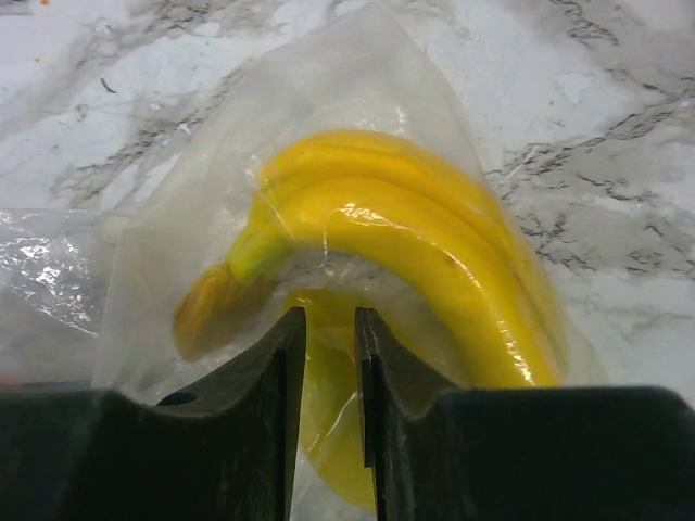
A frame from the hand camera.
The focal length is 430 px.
3D distance between pixel [649, 80] and pixel [441, 140]: 96 millimetres
pixel [308, 212] or pixel [113, 70] farther away: pixel [113, 70]
3D distance between pixel [472, 51] and pixel [308, 212]: 117 millimetres
estimated depth of pixel [441, 140]: 197 millimetres
pixel [652, 71] observed depth: 190 millimetres
pixel [46, 497] depth estimate: 29 millimetres
